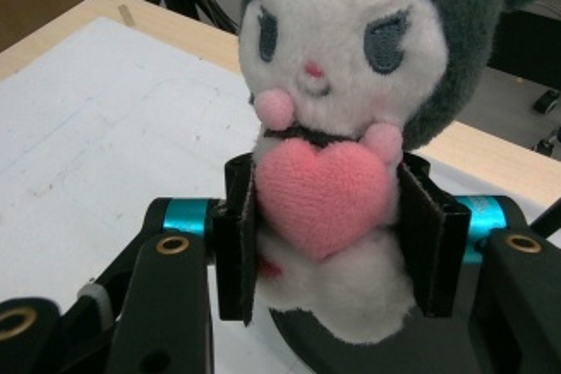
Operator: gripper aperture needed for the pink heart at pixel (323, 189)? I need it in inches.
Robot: 1.1 inches
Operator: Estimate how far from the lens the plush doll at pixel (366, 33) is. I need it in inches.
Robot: 2.9 inches
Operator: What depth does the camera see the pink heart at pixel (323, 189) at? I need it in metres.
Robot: 0.079 metres
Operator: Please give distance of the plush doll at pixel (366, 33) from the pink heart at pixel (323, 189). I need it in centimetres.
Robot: 3.3 centimetres
